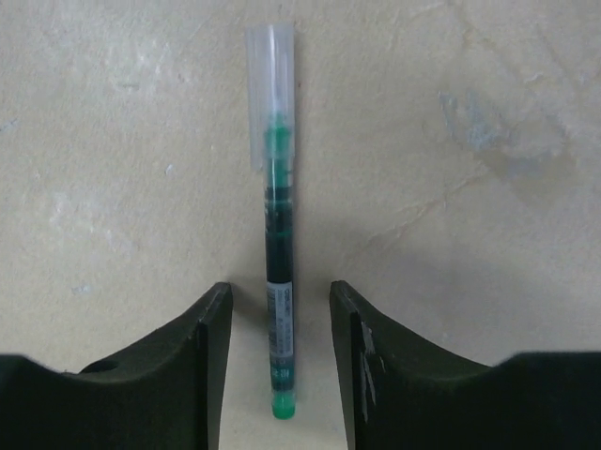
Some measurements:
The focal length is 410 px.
The distance between the lens and the spot at (214, 332) is 5 in.
The range from the camera to the spot at (420, 209) is 6 in.
Judging by eye, the spot at (365, 163) is 6 in from the camera.
